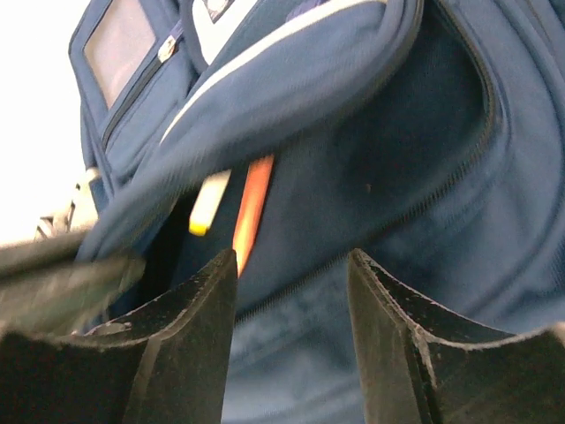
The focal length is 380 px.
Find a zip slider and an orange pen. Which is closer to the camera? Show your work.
Zip slider: at (167, 50), depth ≈ 26.3 cm
Orange pen: at (255, 176), depth ≈ 20.0 cm
Compare the depths: 20.0 < 26.3
Closer to the camera: orange pen
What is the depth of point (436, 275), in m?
0.132
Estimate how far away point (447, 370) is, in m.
0.052
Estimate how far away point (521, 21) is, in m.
0.127
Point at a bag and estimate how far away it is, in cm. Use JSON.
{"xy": [432, 118], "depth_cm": 13.9}
